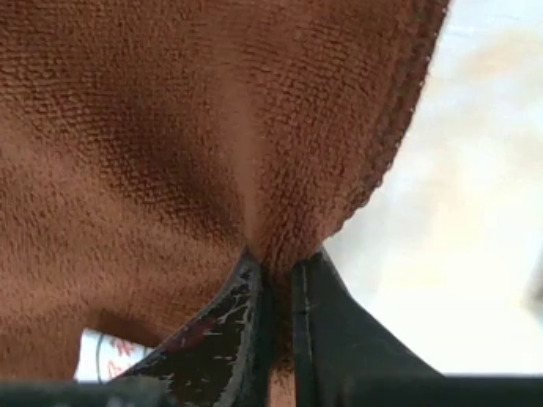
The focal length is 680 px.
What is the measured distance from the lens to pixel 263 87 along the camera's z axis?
0.460 feet

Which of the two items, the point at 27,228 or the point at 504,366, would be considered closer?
the point at 27,228

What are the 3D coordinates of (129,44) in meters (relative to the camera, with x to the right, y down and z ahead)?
(-0.029, -0.033, 0.142)

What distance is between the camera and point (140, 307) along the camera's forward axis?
17.7 cm

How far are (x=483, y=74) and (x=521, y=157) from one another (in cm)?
3.0

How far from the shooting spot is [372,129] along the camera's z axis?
5.45 inches

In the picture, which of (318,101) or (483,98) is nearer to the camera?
(318,101)

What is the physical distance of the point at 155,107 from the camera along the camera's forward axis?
0.488 feet

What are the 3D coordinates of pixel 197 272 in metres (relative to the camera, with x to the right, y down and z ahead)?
(-0.018, 0.017, 0.169)

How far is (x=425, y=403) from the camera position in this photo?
0.111 feet

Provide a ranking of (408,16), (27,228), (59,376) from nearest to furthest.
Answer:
(408,16) → (27,228) → (59,376)

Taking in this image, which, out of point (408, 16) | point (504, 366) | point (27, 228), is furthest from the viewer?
point (504, 366)

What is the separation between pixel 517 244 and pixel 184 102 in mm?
111

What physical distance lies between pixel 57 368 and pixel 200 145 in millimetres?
77

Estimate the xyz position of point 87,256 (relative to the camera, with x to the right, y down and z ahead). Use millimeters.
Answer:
(-44, 13, 167)

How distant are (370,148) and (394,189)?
4.5 cm

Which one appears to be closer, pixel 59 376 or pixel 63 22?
pixel 63 22

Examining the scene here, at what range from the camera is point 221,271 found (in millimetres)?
168

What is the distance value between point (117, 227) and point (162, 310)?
0.027 m

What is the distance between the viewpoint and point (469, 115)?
0.559 feet

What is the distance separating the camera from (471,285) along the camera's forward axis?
0.208m

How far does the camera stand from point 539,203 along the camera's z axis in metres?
0.192
